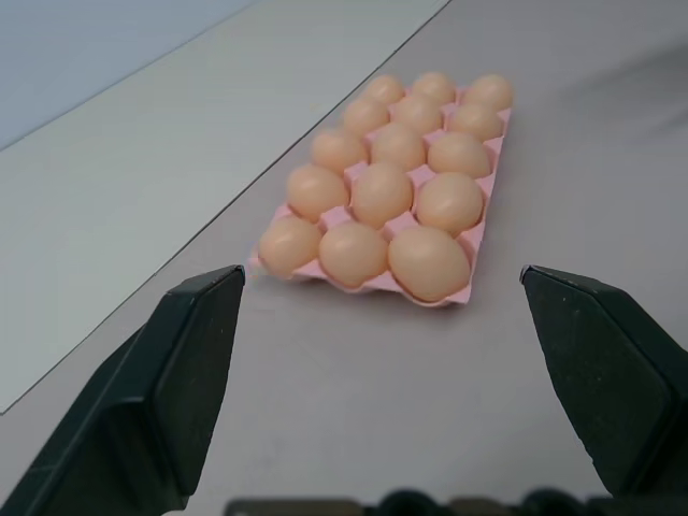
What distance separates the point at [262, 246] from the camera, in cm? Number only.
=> 24.9
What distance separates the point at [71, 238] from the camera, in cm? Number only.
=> 35.9
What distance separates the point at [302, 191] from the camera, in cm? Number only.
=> 27.6
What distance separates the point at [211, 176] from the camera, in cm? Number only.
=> 38.3
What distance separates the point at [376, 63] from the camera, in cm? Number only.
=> 48.3
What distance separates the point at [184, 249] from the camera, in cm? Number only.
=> 31.9
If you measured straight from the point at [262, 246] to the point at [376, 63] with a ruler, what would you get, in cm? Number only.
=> 33.1
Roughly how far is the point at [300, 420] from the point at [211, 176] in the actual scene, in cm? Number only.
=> 25.5
